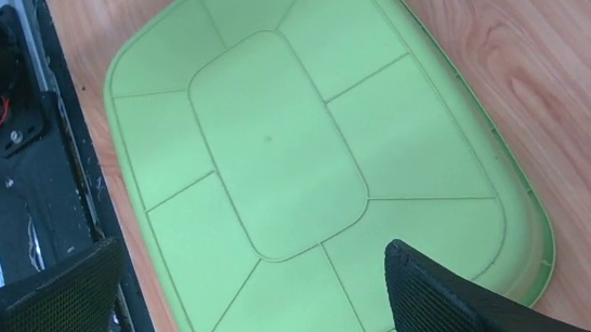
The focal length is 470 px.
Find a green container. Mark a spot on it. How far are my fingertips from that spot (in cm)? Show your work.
Where the fingertips would meet: at (252, 251), depth ≈ 14.9 cm
Green container: at (311, 146), depth ≈ 30.9 cm
Forward = object depth - fingertip depth = 30.9 - 14.9 = 16.0 cm
Right of the fingertips ≈ 3.3 cm
Down from the fingertips ≈ -4.8 cm
Straight-line distance = sqrt(forward^2 + right^2 + down^2) = sqrt(16.0^2 + 3.3^2 + (-4.8)^2) = 17.0 cm
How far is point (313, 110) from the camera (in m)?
0.314
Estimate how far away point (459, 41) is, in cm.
36.8
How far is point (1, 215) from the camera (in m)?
0.507
